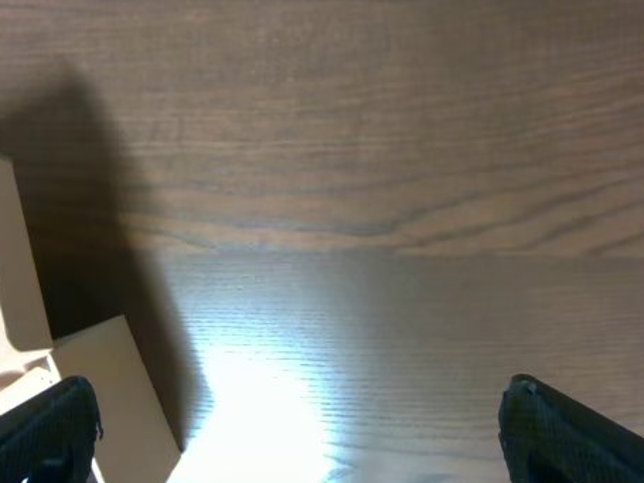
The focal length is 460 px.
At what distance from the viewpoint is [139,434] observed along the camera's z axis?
1.109 feet

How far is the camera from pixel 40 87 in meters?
0.363

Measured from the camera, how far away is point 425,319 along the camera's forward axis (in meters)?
0.365

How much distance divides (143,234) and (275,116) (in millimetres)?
144

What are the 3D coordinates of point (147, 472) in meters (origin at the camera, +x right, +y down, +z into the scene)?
(-0.129, 0.171, 0.331)

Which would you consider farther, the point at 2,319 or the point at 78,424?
the point at 2,319

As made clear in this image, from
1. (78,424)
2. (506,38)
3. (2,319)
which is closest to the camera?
(78,424)

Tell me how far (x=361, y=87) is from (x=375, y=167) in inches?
2.43

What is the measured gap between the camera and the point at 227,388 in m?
0.379

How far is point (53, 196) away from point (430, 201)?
308mm

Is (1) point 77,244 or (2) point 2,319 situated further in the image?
(1) point 77,244

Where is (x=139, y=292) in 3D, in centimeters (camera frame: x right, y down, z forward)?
(-15.3, 4.3, 37.5)

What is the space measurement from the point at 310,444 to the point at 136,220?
23.5cm

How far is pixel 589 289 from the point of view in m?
0.357

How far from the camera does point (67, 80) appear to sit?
36.1cm

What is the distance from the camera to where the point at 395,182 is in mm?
356

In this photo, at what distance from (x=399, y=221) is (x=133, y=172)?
217 millimetres

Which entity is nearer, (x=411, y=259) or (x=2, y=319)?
(x=2, y=319)

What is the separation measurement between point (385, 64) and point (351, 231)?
5.05 inches

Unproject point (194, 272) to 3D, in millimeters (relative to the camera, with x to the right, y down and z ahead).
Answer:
(-105, 26, 371)

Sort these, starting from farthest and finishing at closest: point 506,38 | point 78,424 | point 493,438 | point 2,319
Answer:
point 493,438, point 506,38, point 2,319, point 78,424

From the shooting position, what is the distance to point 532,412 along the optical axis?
83 mm

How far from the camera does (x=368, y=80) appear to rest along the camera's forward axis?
1.149 feet
